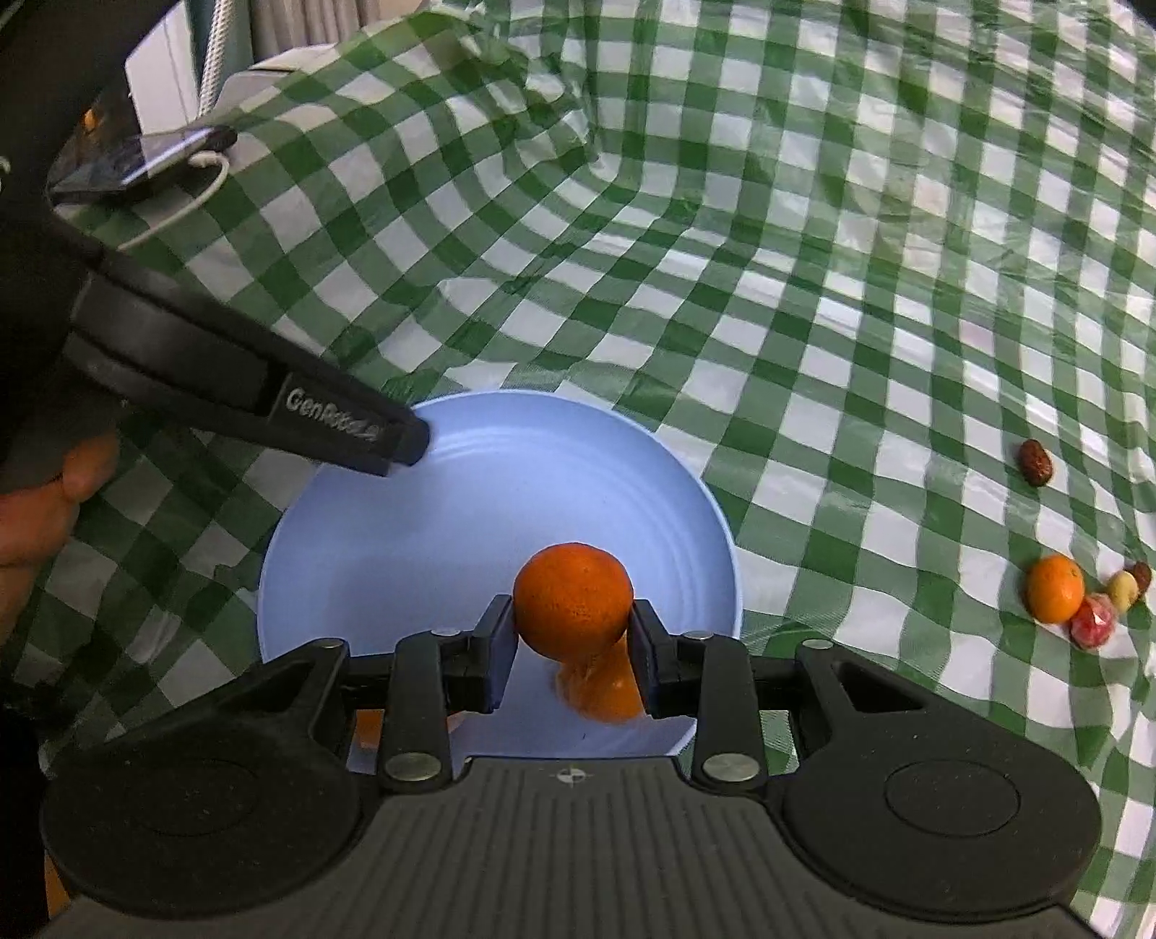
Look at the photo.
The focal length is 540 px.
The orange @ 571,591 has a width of 3 centimetres.
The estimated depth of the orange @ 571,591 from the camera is 14 centimetres.
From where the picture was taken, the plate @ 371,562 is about 23 centimetres away.
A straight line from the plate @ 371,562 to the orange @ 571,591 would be 13 centimetres long.
